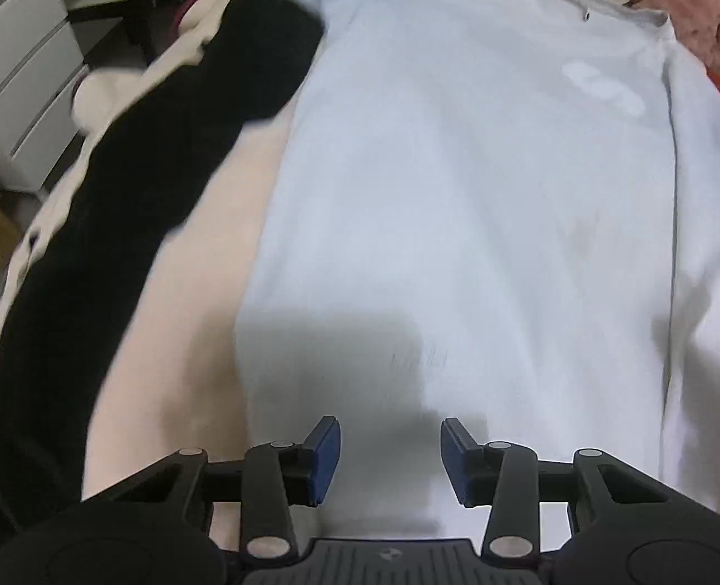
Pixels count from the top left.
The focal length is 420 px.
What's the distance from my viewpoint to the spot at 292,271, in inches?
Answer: 8.0 inches
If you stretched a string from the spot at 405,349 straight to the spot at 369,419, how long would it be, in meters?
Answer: 0.037 meters
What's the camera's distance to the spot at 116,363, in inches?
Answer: 6.9 inches
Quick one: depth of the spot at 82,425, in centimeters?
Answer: 16.0 centimeters
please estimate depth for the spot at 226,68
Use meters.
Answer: 0.242 meters
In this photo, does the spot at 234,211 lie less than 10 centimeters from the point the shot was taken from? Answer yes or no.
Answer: no
